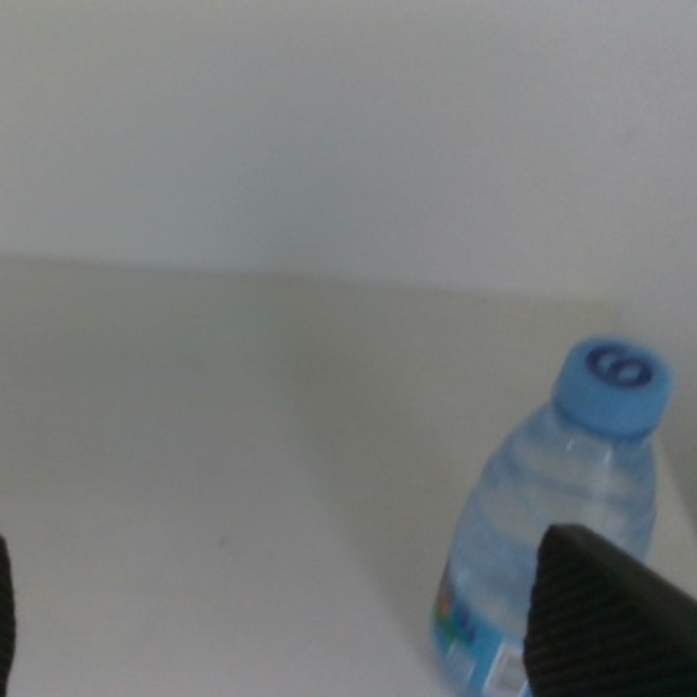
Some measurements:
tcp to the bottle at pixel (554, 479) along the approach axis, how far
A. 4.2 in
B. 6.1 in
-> B. 6.1 in
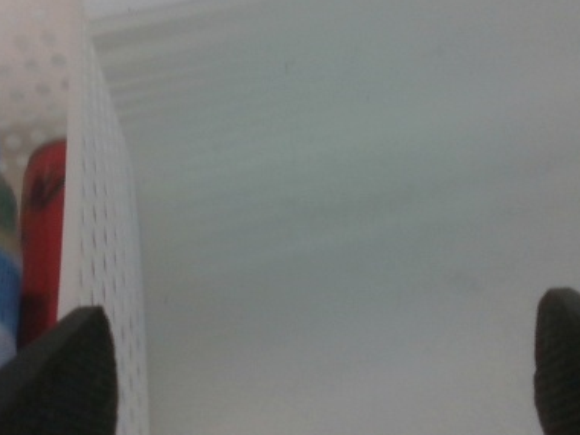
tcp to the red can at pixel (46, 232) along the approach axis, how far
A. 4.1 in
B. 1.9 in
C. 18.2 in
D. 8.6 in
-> D. 8.6 in
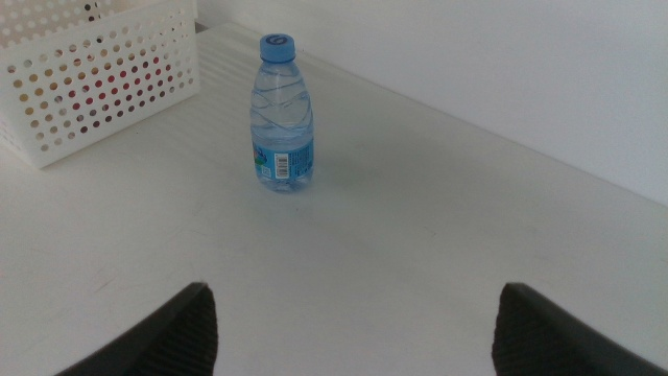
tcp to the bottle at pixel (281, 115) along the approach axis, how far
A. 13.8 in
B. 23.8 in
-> A. 13.8 in
